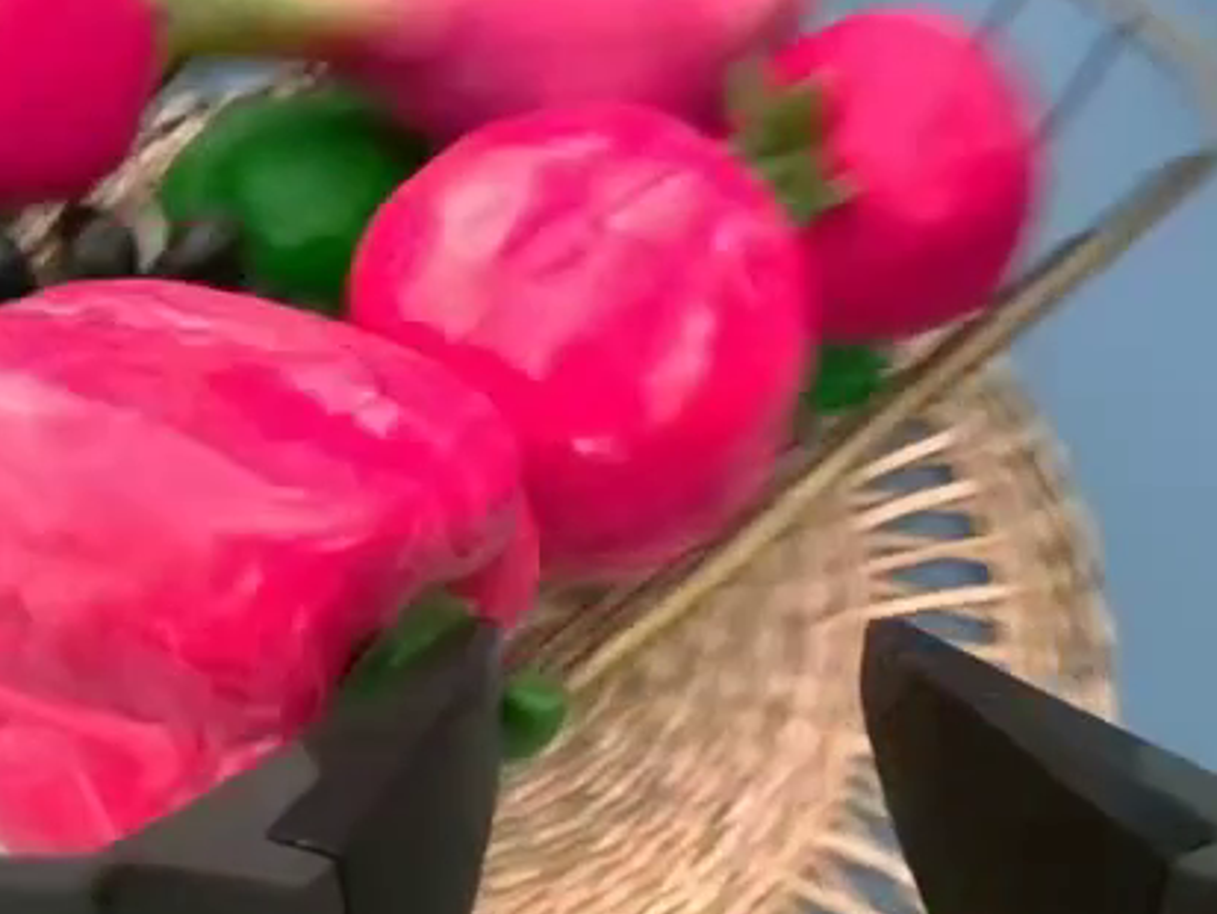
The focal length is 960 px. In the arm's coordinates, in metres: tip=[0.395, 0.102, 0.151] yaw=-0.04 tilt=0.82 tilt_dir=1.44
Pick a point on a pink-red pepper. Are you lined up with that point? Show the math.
Pink-red pepper: at (119, 561)
Spot straight below the gripper: (582, 845)
Error right in the image ≈ -0.060 m
Error up in the image ≈ 0.008 m
Image right, in the arm's axes = (cos(yaw), sin(yaw)) = (cos(-0.04), sin(-0.04)) = (0.999, -0.040)
Image up, in the arm's axes = (-sin(yaw), cos(yaw)) = (0.040, 0.999)
Move = error right · image right + error up · image up = -0.060 · (0.999, -0.040) + 0.008 · (0.040, 0.999) = (-0.060, 0.010) m
Target = tip + move = (0.395, 0.102) + (-0.060, 0.010) = (0.335, 0.112) m
Distance to move = √((-0.060)² + 0.010²) = 0.061 m
Lined up (within 0.02 m)? 0.061 ≥ 0.02, so no
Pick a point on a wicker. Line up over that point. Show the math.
Wicker: at (823, 709)
Spot straight below the gripper: (582, 845)
Error right in the image ≈ 0.066 m
Error up in the image ≈ 0.036 m
Image right, in the arm's axes = (cos(yaw), sin(yaw)) = (cos(-0.04), sin(-0.04)) = (0.999, -0.040)
Image up, in the arm's axes = (-sin(yaw), cos(yaw)) = (0.040, 0.999)
Move = error right · image right + error up · image up = 0.066 · (0.999, -0.040) + 0.036 · (0.040, 0.999) = (0.067, 0.033) m
Target = tip + move = (0.395, 0.102) + (0.067, 0.033) = (0.462, 0.135) m
Distance to move = √(0.067² + 0.033²) = 0.075 m
Lined up before the move (within 0.02 m)? 0.075 ≥ 0.02, so no
